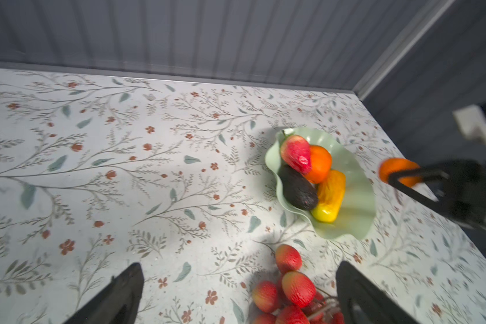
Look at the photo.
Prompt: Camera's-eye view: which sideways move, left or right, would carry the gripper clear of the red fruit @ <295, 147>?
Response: left

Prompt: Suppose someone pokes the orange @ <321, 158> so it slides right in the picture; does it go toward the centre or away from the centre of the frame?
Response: away from the centre

